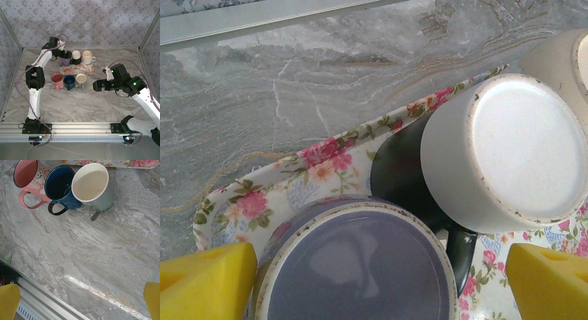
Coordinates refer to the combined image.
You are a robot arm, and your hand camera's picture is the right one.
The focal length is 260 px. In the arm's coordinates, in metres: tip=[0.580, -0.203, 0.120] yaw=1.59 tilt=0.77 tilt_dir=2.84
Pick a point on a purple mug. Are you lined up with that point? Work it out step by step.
Purple mug: pixel (354, 267)
Spot straight below the gripper: (377, 257)
Gap right in the picture ≈ -0.009 m
Gap up in the picture ≈ -0.003 m
Picture right, in the arm's axes = (cos(yaw), sin(yaw)) = (cos(1.59), sin(1.59)) = (-0.019, 1.000)
Picture up, in the arm's axes = (-sin(yaw), cos(yaw)) = (-1.000, -0.019)
Move = gap right × picture right + gap up × picture up = -0.009 × (-0.019, 1.000) + (-0.003) × (-1.000, -0.019) = (0.003, -0.009) m
New position = tip + move = (0.580, -0.203) + (0.003, -0.009) = (0.583, -0.212) m
Length of the move = √(0.003² + (-0.009)²) = 0.009 m
Lined up (within 0.02 m)? 0.009 < 0.02, so yes
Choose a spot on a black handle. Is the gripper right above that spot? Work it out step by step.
Black handle: pixel (463, 252)
Spot straight below the gripper: (377, 257)
Gap right in the picture ≈ 0.051 m
Gap up in the picture ≈ 0.000 m
Picture right, in the arm's axes = (cos(yaw), sin(yaw)) = (cos(1.59), sin(1.59)) = (-0.019, 1.000)
Picture up, in the arm's axes = (-sin(yaw), cos(yaw)) = (-1.000, -0.019)
Move = gap right × picture right + gap up × picture up = 0.051 × (-0.019, 1.000) + 0.000 × (-1.000, -0.019) = (-0.001, 0.051) m
New position = tip + move = (0.580, -0.203) + (-0.001, 0.051) = (0.579, -0.152) m
Length of the move = √((-0.001)² + 0.051²) = 0.051 m
Lined up (within 0.02 m)? 0.051 ≥ 0.02, so no
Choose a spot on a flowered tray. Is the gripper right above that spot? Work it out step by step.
Flowered tray: pixel (260, 193)
Spot straight below the gripper: (377, 257)
Gap right in the picture ≈ -0.054 m
Gap up in the picture ≈ 0.034 m
Picture right, in the arm's axes = (cos(yaw), sin(yaw)) = (cos(1.59), sin(1.59)) = (-0.019, 1.000)
Picture up, in the arm's axes = (-sin(yaw), cos(yaw)) = (-1.000, -0.019)
Move = gap right × picture right + gap up × picture up = -0.054 × (-0.019, 1.000) + 0.034 × (-1.000, -0.019) = (-0.033, -0.055) m
New position = tip + move = (0.580, -0.203) + (-0.033, -0.055) = (0.547, -0.258) m
Length of the move = √((-0.033)² + (-0.055)²) = 0.064 m
Lined up (within 0.02 m)? 0.064 ≥ 0.02, so no
